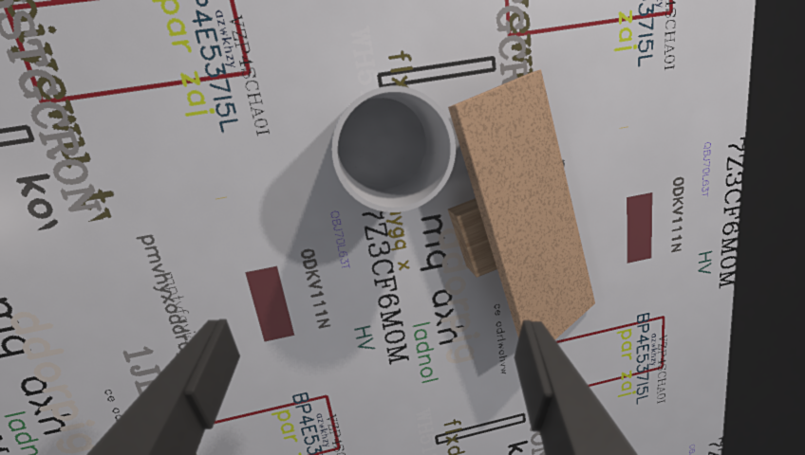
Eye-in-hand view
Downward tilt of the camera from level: 73°
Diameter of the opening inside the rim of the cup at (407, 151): 5.7 centimeters
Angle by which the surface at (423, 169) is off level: 89°
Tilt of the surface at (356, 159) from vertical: 90°
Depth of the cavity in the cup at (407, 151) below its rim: 5.7 centimeters
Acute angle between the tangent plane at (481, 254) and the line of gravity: 90°
